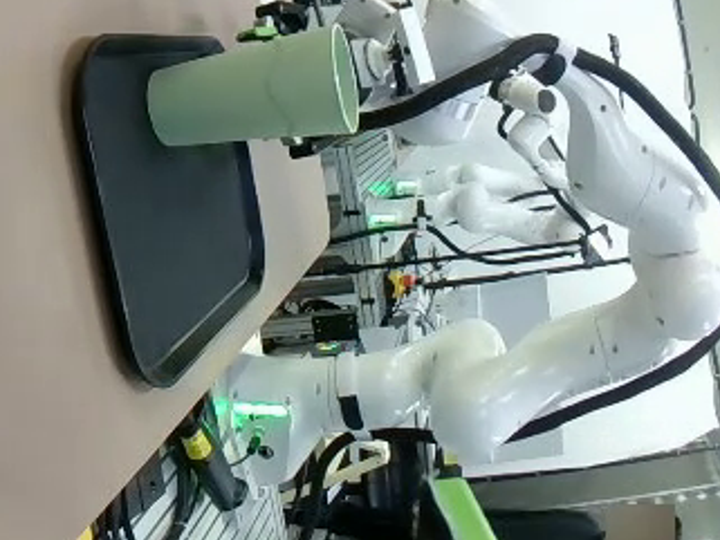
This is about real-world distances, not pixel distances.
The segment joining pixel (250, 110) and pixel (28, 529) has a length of 338 mm.
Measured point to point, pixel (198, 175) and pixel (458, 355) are 452 mm apart.
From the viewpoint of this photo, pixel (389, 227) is 2619 mm away.
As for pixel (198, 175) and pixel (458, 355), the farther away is pixel (458, 355).
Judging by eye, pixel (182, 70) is 623 mm from the camera.
